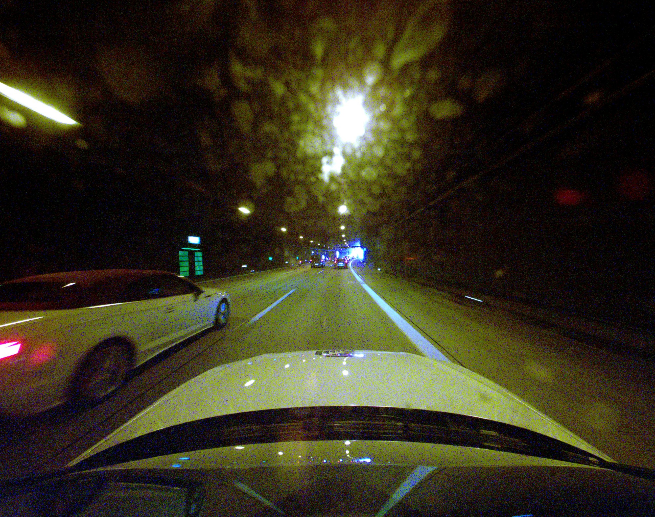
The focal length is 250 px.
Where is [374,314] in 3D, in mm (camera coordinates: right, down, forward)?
(1117, 1509, 6509)

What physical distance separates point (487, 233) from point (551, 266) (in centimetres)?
260

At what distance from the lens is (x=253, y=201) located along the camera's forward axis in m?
14.6

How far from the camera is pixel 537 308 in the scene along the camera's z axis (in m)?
6.16

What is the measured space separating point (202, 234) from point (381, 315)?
18.4 meters

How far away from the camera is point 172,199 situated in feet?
43.9

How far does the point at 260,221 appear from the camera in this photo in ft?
72.7

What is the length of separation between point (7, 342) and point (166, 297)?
1803mm

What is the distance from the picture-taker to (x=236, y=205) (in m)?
15.4

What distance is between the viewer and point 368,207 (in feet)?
60.8

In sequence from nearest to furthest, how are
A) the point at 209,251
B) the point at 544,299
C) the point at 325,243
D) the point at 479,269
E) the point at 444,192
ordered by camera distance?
the point at 544,299
the point at 479,269
the point at 444,192
the point at 209,251
the point at 325,243

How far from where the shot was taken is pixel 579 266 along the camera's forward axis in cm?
522

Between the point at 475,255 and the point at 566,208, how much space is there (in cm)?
385

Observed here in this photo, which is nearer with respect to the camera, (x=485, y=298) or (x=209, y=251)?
(x=485, y=298)

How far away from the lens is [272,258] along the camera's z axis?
39090 millimetres

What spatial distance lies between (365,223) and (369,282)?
44.4ft

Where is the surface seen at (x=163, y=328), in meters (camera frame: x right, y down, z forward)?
(-2.45, 1.02, 3.56)

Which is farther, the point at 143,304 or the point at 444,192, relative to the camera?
the point at 444,192

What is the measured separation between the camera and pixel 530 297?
21.9ft

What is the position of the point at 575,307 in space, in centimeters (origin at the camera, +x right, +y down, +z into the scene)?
(534, 110, 537)

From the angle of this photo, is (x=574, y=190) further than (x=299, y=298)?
No

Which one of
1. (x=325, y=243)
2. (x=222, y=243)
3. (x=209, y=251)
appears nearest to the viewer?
(x=209, y=251)

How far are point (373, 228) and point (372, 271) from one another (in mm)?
9435
